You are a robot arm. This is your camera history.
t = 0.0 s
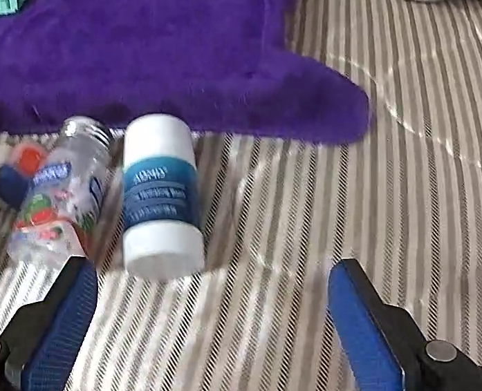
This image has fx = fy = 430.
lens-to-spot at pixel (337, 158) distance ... 219 mm
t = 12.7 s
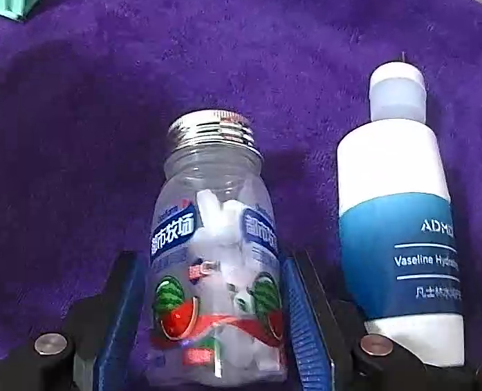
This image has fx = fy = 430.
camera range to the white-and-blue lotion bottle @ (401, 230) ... 110 mm
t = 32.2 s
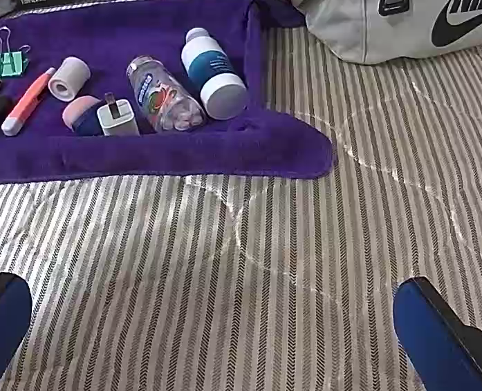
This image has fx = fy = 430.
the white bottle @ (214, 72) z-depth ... 315 mm
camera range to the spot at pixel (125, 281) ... 257 mm
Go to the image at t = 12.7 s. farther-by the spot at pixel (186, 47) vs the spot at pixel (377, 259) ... 71 mm
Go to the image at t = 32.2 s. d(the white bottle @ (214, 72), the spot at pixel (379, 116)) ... 140 mm
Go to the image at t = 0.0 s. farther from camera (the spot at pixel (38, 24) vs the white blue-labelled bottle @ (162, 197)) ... the spot at pixel (38, 24)
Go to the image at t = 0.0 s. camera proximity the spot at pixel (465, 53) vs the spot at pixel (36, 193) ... the spot at pixel (36, 193)
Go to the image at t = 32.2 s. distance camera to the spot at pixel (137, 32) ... 413 mm
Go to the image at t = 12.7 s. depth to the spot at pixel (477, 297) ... 115 mm
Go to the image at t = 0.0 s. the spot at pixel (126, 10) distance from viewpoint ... 302 mm
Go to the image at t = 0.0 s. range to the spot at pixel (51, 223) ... 176 mm
